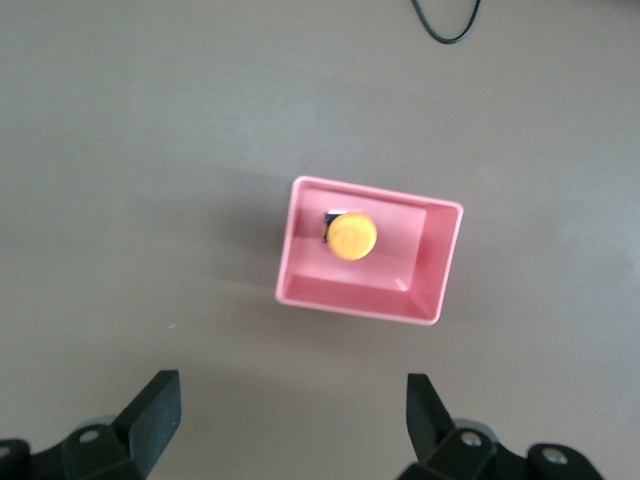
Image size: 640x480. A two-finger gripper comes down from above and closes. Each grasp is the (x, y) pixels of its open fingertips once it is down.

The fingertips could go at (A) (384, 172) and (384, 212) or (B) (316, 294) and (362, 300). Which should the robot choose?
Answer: A

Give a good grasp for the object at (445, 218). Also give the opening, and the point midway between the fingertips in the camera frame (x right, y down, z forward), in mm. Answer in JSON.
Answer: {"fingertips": [[349, 327], [353, 270]], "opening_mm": 56, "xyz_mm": [28, 55, 368]}

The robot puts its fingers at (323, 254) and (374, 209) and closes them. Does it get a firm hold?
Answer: Yes

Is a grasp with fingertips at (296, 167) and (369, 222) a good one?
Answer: No

